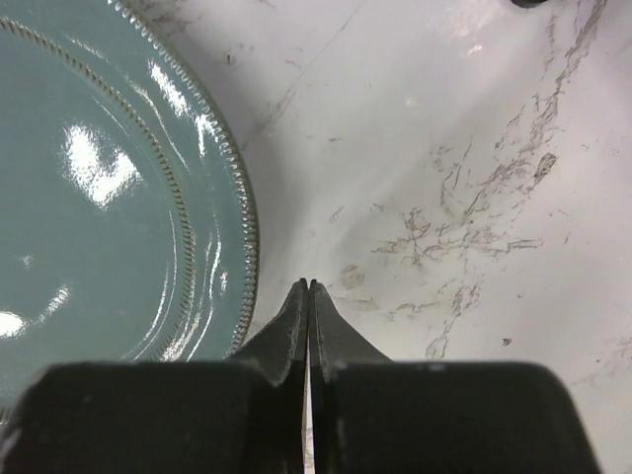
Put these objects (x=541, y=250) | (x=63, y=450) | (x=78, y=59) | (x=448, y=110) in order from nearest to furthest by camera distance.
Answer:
(x=63, y=450) → (x=78, y=59) → (x=448, y=110) → (x=541, y=250)

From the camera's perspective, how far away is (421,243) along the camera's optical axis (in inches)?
7.53

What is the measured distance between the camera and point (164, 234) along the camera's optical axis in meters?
0.17

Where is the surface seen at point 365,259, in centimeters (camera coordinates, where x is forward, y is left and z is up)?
(19.2, -2.6, -1.1)

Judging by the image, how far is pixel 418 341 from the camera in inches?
8.20

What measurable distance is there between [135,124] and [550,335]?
23.3cm

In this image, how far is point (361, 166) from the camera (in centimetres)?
17.8

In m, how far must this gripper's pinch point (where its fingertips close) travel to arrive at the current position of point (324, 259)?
0.04

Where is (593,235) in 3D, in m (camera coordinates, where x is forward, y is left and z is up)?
(0.196, -0.144, 0.001)

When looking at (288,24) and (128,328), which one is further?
(128,328)

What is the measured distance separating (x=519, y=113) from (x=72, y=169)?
0.20 meters

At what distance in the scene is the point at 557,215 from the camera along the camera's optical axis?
7.54 inches

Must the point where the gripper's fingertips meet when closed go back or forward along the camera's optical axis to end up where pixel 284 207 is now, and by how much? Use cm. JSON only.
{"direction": "forward", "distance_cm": 3.3}

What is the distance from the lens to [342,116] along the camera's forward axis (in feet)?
0.56

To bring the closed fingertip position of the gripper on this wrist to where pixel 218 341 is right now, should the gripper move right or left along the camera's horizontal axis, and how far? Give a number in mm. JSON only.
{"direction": "left", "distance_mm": 42}

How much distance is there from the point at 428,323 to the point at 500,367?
180 mm

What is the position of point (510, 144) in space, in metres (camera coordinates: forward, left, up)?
(0.179, -0.092, 0.044)

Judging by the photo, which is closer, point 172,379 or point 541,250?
point 172,379

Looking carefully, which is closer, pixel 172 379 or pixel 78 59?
pixel 172 379

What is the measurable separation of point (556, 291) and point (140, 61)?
22.5cm

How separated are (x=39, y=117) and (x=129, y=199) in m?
0.05

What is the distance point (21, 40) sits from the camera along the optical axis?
14.8 centimetres

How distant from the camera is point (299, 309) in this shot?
0.369 feet

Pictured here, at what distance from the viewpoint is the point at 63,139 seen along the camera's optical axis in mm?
153

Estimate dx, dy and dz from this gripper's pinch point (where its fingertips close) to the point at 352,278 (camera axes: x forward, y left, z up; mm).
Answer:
(46, -21, 0)

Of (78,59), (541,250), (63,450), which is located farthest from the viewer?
(541,250)

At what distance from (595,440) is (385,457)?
29.1 centimetres
